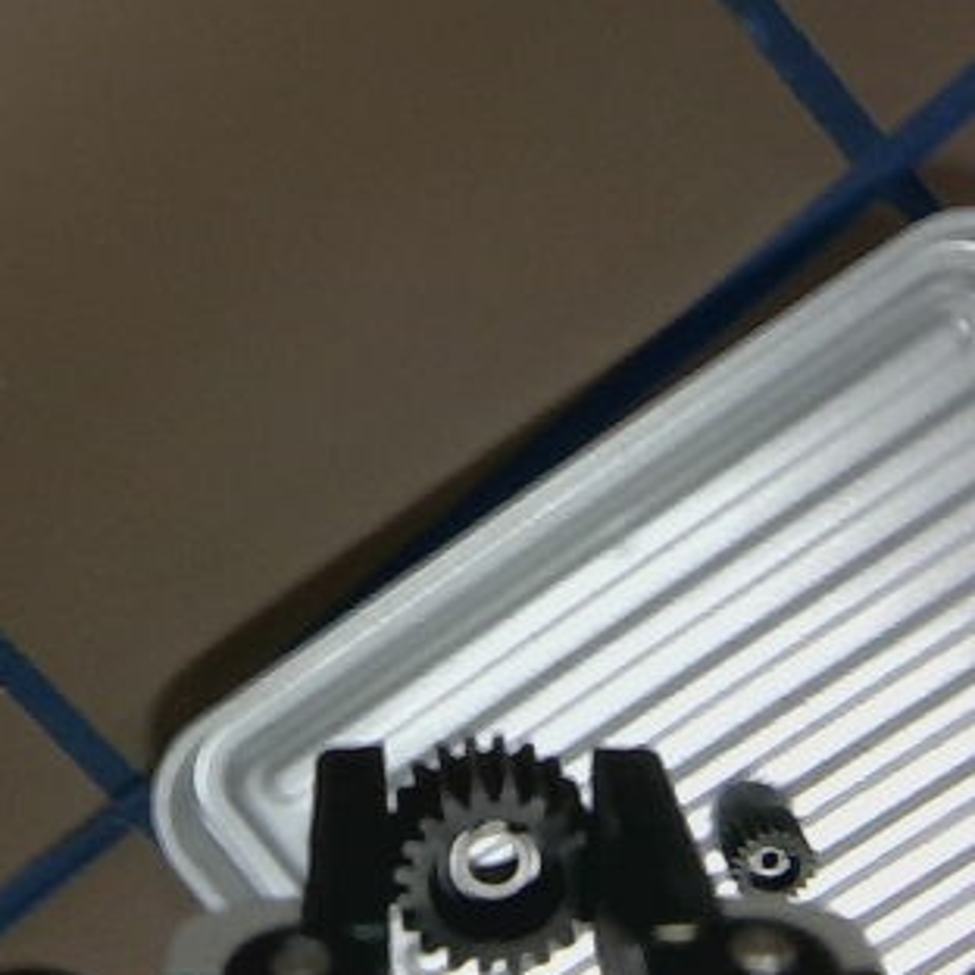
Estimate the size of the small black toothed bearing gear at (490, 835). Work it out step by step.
Physical size ≈ 2.1 cm
Endpoints: (490, 745), (490, 964)
Apparent size = 964 − 745 = 219 px
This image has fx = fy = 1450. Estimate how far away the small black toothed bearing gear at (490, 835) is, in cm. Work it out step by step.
Distance from the camera = focal length × physical size / apparent size = 1450 × 2.1 / 219 = 13.9 cm
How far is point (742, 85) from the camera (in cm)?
33.8
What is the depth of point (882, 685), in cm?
36.1
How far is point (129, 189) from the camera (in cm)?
34.4
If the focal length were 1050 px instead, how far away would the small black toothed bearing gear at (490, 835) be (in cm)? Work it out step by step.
Distance from the camera = focal length × physical size / apparent size = 1050 × 2.1 / 219 = 10.1 cm
